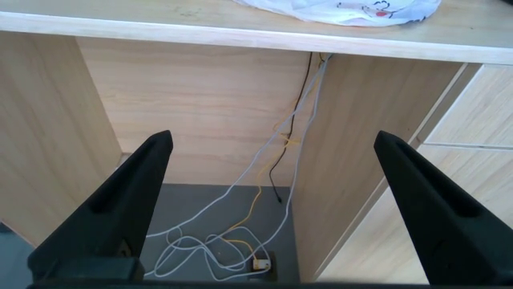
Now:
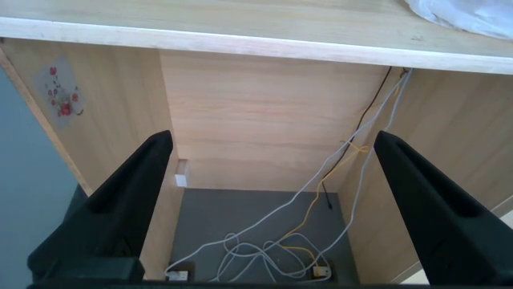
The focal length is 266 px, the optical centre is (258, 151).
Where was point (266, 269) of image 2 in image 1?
[205, 262]
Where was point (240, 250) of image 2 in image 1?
[181, 243]
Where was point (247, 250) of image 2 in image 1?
[189, 243]
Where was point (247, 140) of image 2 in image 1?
[184, 132]
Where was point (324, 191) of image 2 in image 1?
[272, 185]
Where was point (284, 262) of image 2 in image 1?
[224, 256]
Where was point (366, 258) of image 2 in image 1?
[303, 252]
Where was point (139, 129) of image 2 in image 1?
[40, 118]
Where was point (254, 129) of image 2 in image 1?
[189, 122]
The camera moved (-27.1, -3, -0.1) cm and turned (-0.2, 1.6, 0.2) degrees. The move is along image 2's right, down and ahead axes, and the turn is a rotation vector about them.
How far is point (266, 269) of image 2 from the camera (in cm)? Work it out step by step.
Match in image 1: (205, 262)
Lens distortion: small
Corrected for the turn = (205, 262) rotated by (0.2, -1.6, -0.2) degrees = (198, 262)
Shift in x = 198 - 266 = -68 px
Pixels from centre = 198 - 258 = -60 px
Depth = (focal length * move right - pixels from centre * move ahead) / shift = (266 * (-27.1) - (-60) * (-0.1)) / (-68) = (-7208.6 - 6) / (-68) = -7214.6 / (-68) = 106.1 cm
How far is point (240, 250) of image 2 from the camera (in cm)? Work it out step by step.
Match in image 1: (181, 243)
Lens distortion: small
Corrected for the turn = (181, 243) rotated by (0.2, -1.6, -0.2) degrees = (173, 243)
Shift in x = 173 - 240 = -67 px
Pixels from centre = 173 - 258 = -85 px
Depth = (focal length * move right - pixels from centre * move ahead) / shift = (266 * (-27.1) - (-85) * (-0.1)) / (-67) = (-7208.6 - 8.5) / (-67) = -7217.1 / (-67) = 107.7 cm
